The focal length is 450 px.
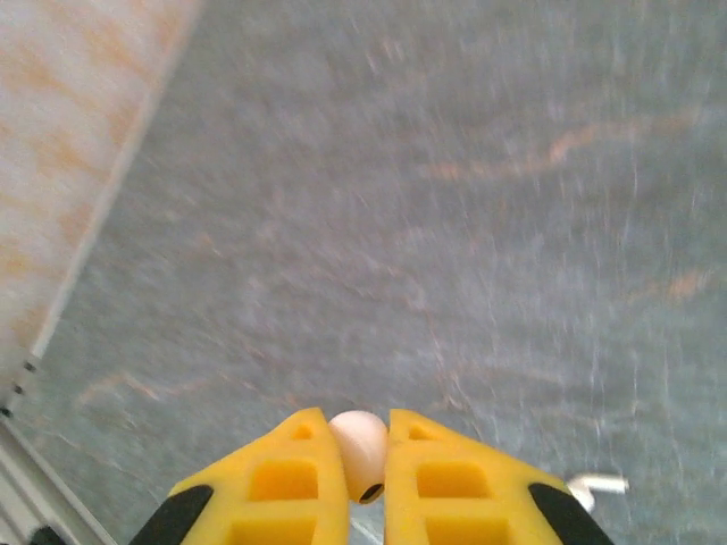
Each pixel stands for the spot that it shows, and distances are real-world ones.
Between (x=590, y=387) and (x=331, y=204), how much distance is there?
23.0 centimetres

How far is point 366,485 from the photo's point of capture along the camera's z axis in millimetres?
84

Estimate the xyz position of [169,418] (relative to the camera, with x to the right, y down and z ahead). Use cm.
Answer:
(-17.5, 13.2, 39.0)

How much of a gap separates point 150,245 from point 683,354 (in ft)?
1.50

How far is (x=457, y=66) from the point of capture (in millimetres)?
346

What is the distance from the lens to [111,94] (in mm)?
556

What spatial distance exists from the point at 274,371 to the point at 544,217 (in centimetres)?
23.1

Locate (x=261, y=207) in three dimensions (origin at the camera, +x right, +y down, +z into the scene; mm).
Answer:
(-96, -56, 401)

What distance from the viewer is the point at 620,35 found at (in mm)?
296

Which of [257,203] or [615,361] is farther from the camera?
[257,203]

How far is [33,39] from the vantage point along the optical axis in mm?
477

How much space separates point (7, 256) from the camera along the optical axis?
20.43 inches

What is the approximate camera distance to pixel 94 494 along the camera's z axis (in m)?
0.41

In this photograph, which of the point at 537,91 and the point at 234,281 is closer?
the point at 537,91

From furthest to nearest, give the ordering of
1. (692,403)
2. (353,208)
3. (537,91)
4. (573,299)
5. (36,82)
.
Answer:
(36,82) > (353,208) > (537,91) > (573,299) > (692,403)

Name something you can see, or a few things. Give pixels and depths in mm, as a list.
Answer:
- held white earbud (360, 446): 83 mm

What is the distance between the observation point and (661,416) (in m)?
0.24

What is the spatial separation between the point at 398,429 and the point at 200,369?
346mm
